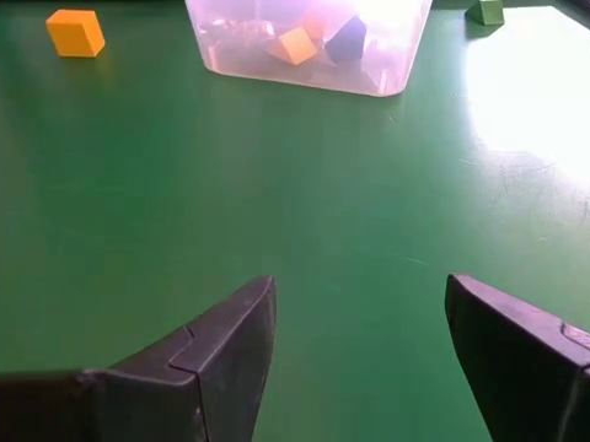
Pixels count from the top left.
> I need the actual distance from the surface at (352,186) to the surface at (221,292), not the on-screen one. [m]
Approx. 0.11 m
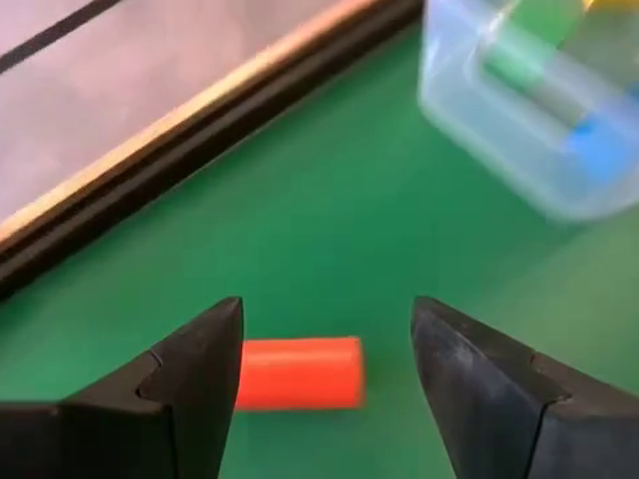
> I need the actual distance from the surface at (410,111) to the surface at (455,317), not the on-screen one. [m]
Approx. 0.18 m
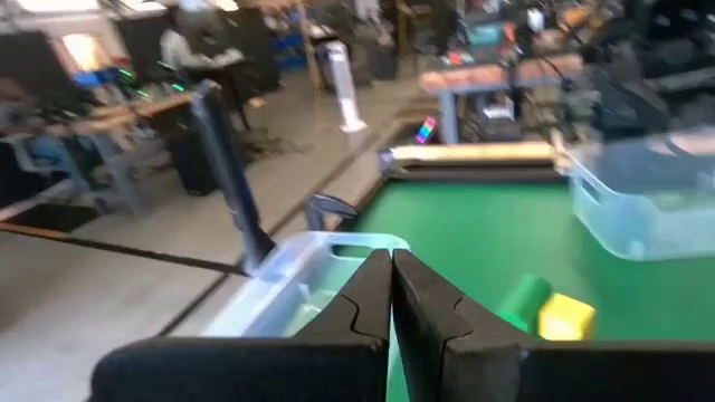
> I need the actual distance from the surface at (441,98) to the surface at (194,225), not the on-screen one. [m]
Approx. 2.11 m
